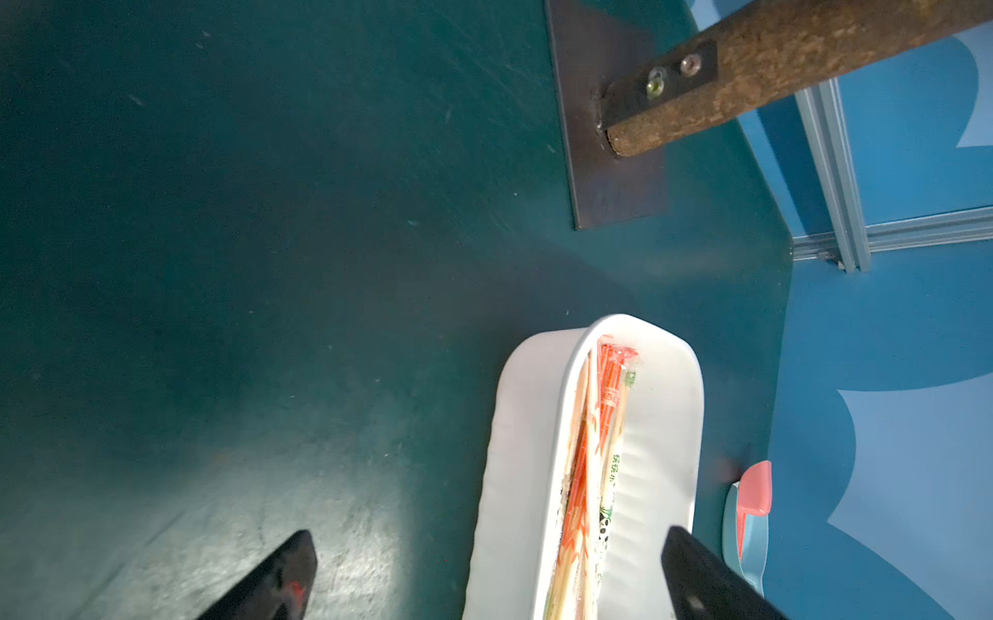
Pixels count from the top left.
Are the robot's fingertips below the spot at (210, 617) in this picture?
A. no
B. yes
A.

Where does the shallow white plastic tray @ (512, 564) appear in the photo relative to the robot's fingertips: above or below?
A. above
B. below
B.

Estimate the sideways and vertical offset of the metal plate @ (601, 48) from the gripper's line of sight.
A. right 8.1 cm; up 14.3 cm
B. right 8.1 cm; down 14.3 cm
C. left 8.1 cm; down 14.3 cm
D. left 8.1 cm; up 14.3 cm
A.

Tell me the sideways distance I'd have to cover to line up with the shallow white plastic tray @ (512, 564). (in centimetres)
Right 1.0 cm

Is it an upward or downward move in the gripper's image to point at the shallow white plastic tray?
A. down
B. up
A.

